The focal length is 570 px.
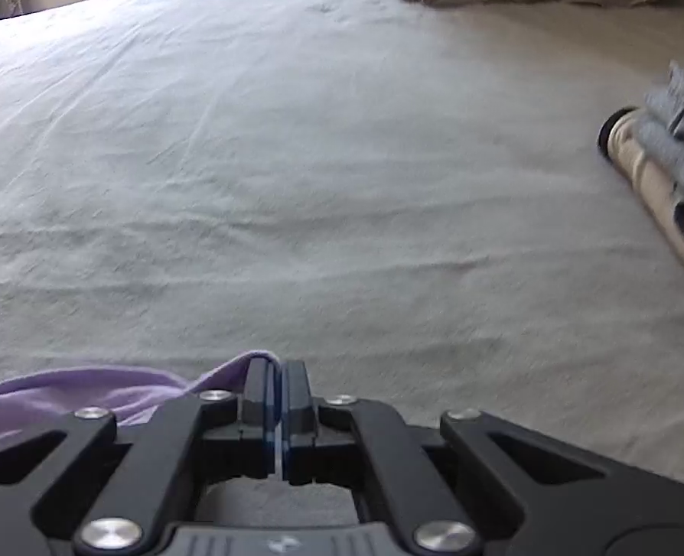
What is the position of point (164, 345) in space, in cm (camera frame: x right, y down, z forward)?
(-8.6, 3.4, 26.9)

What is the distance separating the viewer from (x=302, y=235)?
13.14 inches

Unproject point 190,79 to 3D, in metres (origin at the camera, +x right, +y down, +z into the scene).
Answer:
(-0.163, -0.217, 0.579)

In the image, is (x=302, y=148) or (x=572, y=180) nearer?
(x=572, y=180)

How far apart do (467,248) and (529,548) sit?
262mm

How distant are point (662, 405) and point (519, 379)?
0.223 feet

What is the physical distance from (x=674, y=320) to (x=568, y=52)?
0.404 meters

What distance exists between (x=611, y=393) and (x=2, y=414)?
0.255 meters

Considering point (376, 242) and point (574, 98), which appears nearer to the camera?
point (376, 242)

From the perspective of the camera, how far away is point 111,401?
0.212 m

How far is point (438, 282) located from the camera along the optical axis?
29.2 centimetres

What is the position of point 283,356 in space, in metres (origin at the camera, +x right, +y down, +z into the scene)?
(-0.026, 0.036, 0.259)

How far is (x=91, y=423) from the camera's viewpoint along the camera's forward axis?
0.269 feet

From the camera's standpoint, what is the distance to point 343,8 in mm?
771

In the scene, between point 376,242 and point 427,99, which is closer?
point 376,242

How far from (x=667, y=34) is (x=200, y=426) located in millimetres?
746

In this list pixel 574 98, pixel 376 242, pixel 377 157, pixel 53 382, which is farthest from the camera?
pixel 574 98

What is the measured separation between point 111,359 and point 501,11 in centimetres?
67.9

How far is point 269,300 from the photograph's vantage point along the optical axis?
0.955 feet

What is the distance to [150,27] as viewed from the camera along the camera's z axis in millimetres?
803

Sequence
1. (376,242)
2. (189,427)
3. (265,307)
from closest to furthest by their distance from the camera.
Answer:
(189,427) → (265,307) → (376,242)

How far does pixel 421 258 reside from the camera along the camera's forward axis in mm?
307

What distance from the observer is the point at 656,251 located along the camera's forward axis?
292mm
